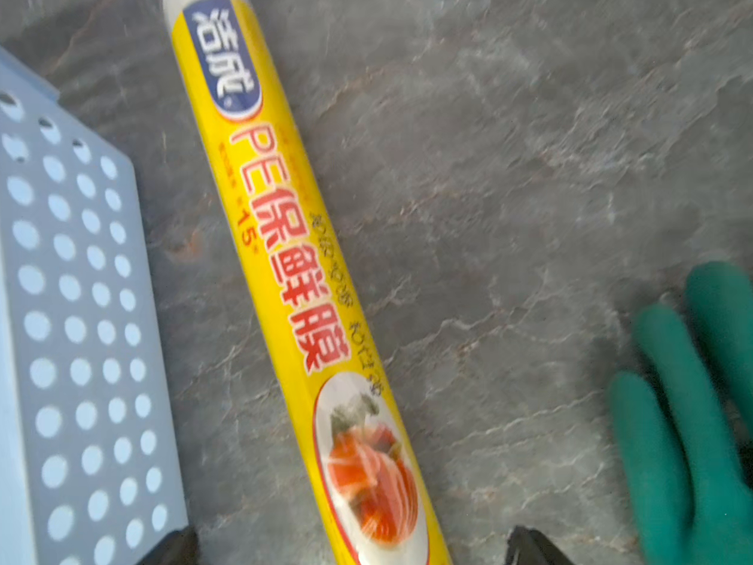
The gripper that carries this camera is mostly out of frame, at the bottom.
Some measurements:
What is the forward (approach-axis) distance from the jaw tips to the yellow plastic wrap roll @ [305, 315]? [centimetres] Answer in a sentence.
The along-axis distance from the fingertips to the yellow plastic wrap roll @ [305, 315] works out to 6.8 centimetres.
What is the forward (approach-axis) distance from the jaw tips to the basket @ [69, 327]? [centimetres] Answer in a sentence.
The along-axis distance from the fingertips to the basket @ [69, 327] works out to 6.4 centimetres.
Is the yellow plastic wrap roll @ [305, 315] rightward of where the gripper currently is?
no
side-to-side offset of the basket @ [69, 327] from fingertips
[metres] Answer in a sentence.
The arm's lateral step to align the jaws with the basket @ [69, 327] is 0.100 metres to the left.
